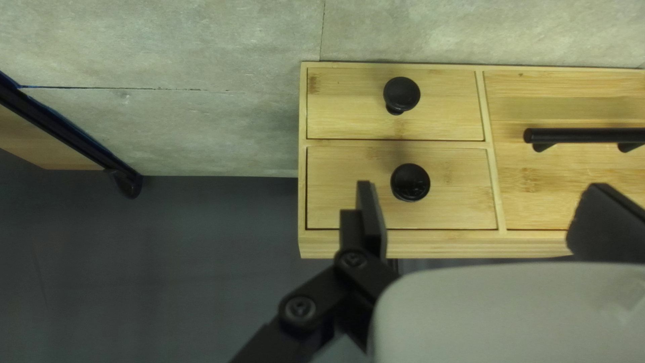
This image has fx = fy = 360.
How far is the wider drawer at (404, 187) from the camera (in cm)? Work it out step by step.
True size ≈ 15.1 cm
Edges: (307, 186), (491, 188)
Apparent size = √((491 − 307)² + (188 − 186)²) = 184 px
Depth = focal length × true size ÷ apparent size = 360 × 15.1 ÷ 184 = 29.5 cm
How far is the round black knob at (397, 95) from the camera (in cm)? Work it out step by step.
True size ≈ 3.0 cm
Edges: (385, 101), (417, 86)
Apparent size = √((417 − 385)² + (101 − 86)²) = 35 px
Depth = focal length × true size ÷ apparent size = 360 × 3.0 ÷ 35 = 30.9 cm
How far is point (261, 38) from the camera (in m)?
0.304
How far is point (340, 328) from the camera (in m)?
0.105
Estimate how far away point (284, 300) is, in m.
0.098
